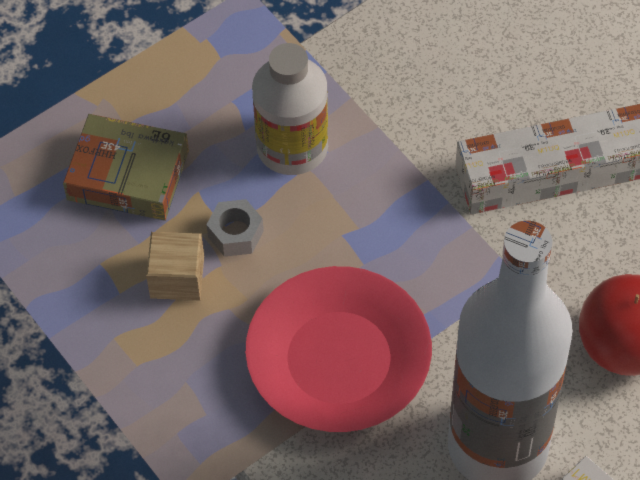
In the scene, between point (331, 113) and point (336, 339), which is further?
point (331, 113)

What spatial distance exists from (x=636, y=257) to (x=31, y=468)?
1.057m

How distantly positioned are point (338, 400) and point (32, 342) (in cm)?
105.0

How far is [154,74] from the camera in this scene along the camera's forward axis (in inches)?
67.03

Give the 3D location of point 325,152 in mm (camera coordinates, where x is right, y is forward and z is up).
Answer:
(4, 1655, 71)

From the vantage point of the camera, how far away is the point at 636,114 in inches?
64.15

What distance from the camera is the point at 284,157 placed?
162.9 cm

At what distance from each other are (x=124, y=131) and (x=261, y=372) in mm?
240

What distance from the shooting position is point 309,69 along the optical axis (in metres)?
1.577

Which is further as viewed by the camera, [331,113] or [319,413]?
[331,113]

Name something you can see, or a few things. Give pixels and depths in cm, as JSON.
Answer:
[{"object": "box", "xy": [126, 167], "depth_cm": 162.4}, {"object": "bottle", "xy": [509, 365], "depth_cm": 134.4}]

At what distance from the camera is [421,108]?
168.2 centimetres

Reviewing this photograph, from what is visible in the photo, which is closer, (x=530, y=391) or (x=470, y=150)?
(x=530, y=391)

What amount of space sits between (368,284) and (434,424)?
12.3 cm

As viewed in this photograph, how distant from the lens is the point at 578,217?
1.627m

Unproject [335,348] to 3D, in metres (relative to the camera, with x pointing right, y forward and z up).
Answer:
(0.012, 1.567, -0.083)

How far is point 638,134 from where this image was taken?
162.0 cm

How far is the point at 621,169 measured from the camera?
1623 millimetres
